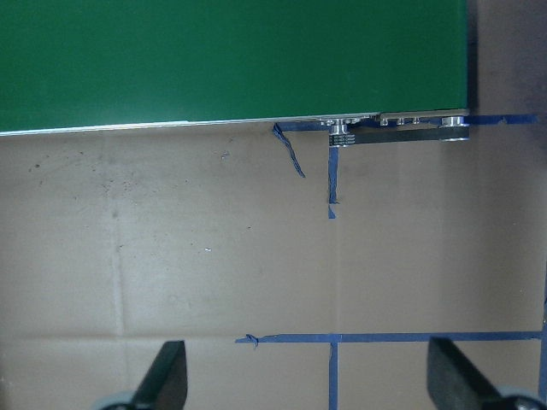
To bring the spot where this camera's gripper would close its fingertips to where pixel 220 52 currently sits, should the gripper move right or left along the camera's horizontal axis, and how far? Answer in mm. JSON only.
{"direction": "left", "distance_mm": 64}

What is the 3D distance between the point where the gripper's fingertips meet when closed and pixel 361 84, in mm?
262

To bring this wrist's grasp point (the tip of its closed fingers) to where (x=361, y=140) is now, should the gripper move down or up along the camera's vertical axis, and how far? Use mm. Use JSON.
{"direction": "up", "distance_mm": 119}

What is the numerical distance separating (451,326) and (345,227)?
0.549 ft

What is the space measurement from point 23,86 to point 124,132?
0.102 metres

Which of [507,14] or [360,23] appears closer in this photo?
[360,23]

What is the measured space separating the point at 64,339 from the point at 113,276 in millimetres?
101

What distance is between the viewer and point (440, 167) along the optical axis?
428 mm

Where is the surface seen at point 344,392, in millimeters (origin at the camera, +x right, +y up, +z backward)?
(77, -223, -463)

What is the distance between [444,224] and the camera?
43.6cm

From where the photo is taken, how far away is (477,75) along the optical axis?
1.360 feet

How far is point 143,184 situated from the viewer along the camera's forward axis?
0.443m

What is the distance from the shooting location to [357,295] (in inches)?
17.67

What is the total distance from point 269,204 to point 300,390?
0.224m

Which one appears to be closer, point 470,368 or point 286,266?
point 470,368

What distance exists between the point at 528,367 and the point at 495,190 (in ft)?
0.695

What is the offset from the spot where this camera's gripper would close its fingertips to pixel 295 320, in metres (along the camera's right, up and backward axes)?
(0.008, -0.076, -0.296)

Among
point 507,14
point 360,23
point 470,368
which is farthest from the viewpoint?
point 507,14

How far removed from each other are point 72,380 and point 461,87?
53.4 cm

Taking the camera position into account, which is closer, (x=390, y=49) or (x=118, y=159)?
(x=390, y=49)

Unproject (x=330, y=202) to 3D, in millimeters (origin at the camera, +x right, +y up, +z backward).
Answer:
(57, -1, -438)

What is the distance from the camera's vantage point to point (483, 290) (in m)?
0.443

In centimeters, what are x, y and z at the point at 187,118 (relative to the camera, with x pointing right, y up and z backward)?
(-8.3, 7.7, -36.2)

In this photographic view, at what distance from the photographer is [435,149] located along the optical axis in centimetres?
42.6

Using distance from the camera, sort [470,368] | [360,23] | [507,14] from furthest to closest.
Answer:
[507,14]
[360,23]
[470,368]

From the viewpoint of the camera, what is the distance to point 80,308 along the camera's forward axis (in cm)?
46.3

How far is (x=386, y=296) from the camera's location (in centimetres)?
44.8
